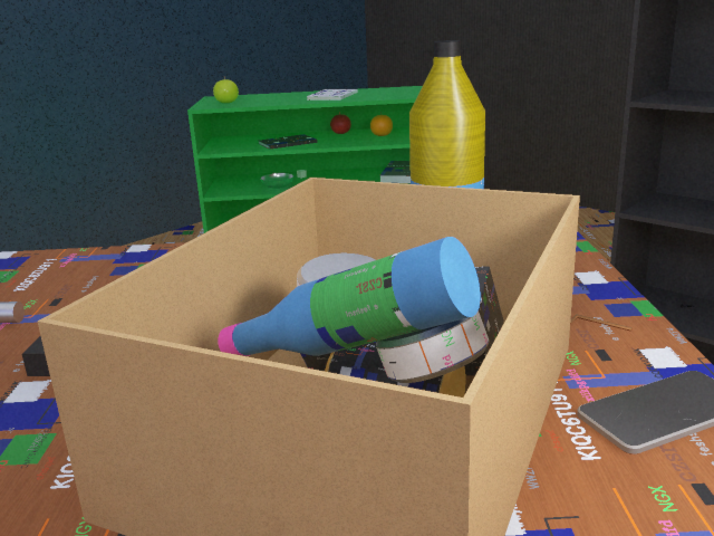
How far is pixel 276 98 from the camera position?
2353 millimetres

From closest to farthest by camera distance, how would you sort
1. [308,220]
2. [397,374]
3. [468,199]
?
[397,374]
[468,199]
[308,220]

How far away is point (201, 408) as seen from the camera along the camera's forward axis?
0.436 meters

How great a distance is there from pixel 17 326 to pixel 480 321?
615 mm

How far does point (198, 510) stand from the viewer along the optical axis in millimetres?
474

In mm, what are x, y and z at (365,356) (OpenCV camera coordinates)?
(7, 77, 603)

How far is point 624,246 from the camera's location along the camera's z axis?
1.729m

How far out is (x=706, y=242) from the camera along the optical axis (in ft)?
5.776

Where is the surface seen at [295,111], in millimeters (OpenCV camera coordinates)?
(-223, -564, 2511)

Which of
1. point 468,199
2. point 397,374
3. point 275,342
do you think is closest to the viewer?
point 397,374

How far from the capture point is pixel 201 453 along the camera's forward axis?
45.2 centimetres

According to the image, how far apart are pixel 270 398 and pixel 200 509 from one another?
4.77 inches

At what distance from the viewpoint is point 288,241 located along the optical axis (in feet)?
2.515

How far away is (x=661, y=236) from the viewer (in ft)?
6.022

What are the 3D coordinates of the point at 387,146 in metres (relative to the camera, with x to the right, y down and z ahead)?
(0.099, -0.392, 2.263)

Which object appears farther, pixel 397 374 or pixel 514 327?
pixel 397 374

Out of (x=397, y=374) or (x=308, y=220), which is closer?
(x=397, y=374)

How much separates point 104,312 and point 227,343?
0.117 m

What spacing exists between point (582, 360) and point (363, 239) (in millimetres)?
273

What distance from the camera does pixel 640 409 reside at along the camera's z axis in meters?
0.626

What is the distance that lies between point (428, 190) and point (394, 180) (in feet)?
5.358

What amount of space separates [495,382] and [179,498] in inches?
9.16
